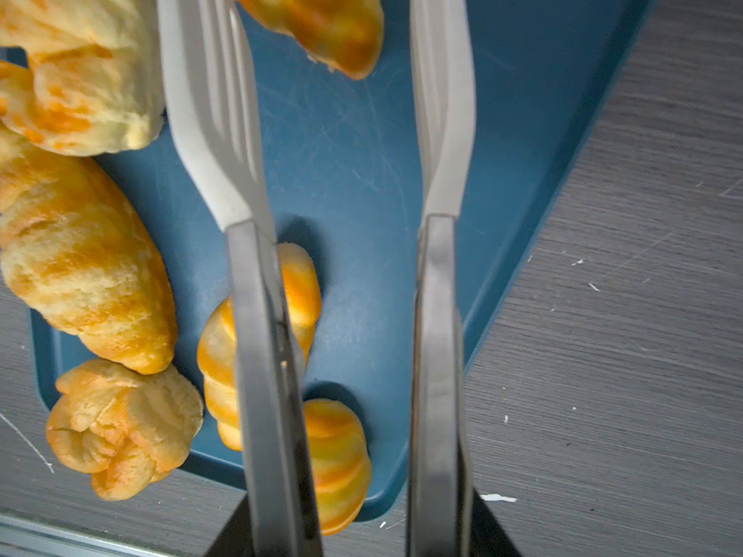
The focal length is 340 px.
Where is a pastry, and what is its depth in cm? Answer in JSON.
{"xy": [126, 419], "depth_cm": 19.0}
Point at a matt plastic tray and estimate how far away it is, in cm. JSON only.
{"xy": [555, 22], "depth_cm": 14.6}
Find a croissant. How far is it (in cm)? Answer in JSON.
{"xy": [82, 265], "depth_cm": 16.2}
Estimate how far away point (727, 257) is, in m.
0.179
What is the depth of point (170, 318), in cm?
20.4
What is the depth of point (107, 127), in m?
0.143
